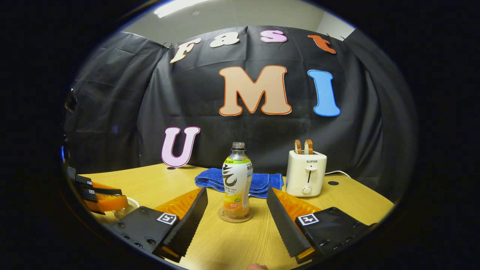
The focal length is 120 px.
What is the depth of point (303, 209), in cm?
8.2
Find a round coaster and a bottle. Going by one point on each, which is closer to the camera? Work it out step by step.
Round coaster: pixel (222, 215), depth: about 23.9 cm
Bottle: pixel (237, 169), depth: about 20.2 cm
Comparison: 20.2 < 23.9
Closer: bottle
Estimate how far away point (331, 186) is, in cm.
34.2
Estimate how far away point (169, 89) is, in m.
0.715
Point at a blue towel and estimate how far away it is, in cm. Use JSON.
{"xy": [209, 179], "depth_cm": 41.7}
